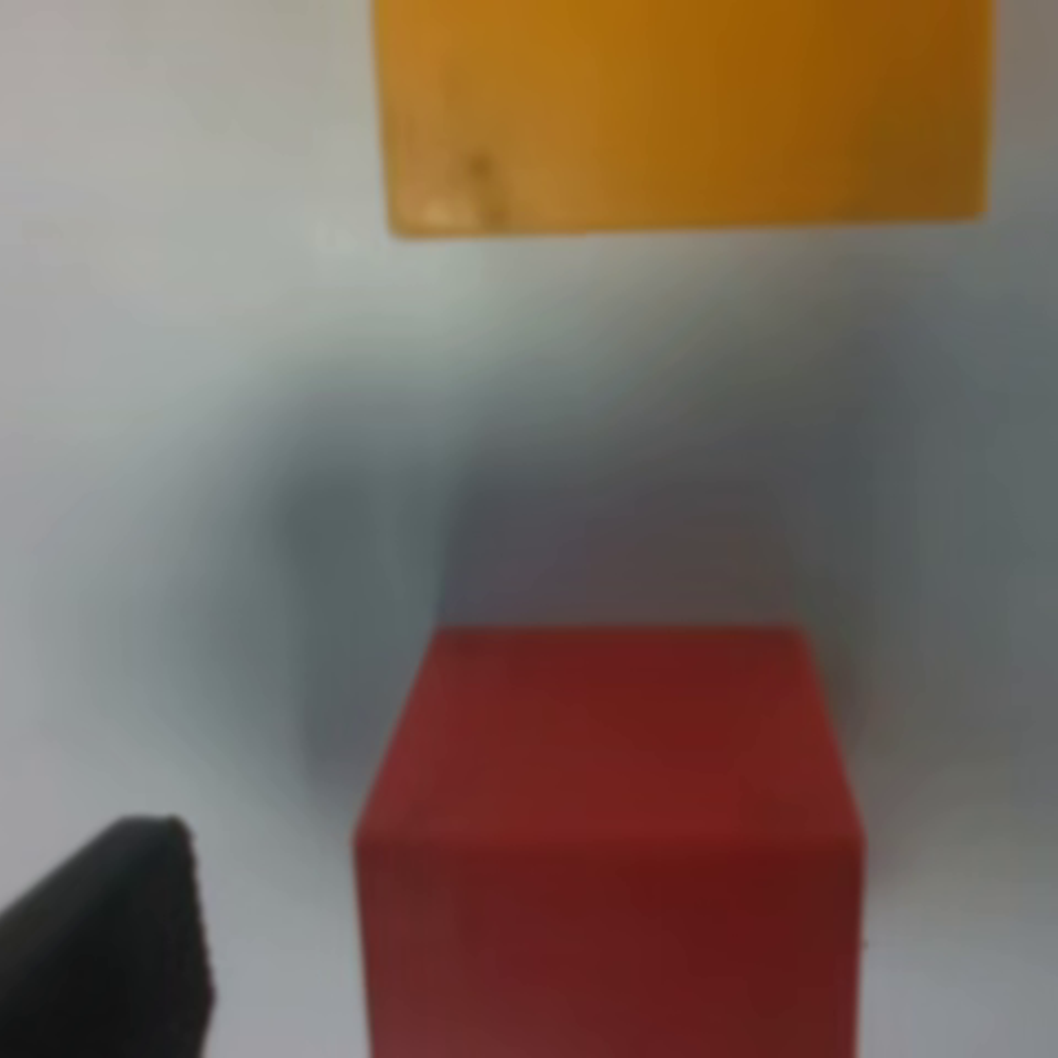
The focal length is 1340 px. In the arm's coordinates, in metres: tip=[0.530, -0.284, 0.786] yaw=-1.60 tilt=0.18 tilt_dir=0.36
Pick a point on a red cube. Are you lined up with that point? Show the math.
Red cube: at (609, 838)
Where the gripper would land: (618, 865)
Error right in the image ≈ 0.000 m
Error up in the image ≈ 0.013 m
Image right, in the arm's axes = (cos(yaw), sin(yaw)) = (cos(-1.60), sin(-1.60)) = (-0.029, -1.000)
Image up, in the arm's axes = (-sin(yaw), cos(yaw)) = (1.000, -0.029)
Move = error right * image right + error up * image up = 0.000 * (-0.029, -1.000) + 0.013 * (1.000, -0.029) = (0.013, 0.000) m
Goal = tip + move = (0.530, -0.284) + (0.013, 0.000) = (0.543, -0.284) m
Distance to move = sqrt(0.013^2 + 0.000^2) = 0.013 m
Lined up (within 0.02 m)? 0.013 < 0.02, so yes
